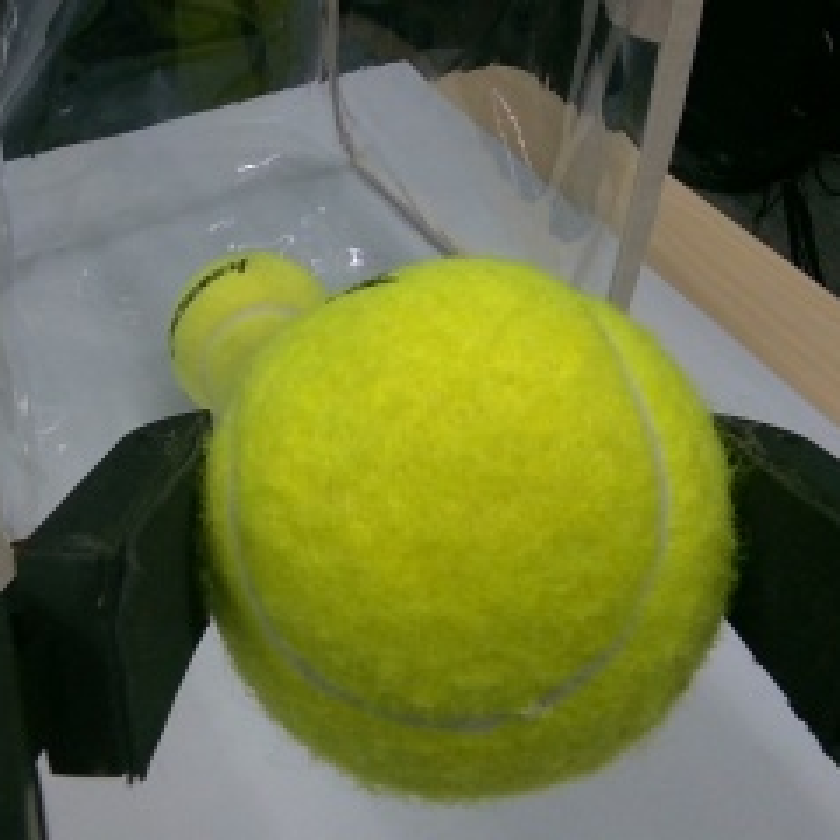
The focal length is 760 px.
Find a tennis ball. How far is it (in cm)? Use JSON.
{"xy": [253, 288], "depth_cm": 27.1}
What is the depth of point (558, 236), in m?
0.402
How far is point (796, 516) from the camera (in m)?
0.076
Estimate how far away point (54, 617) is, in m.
0.065
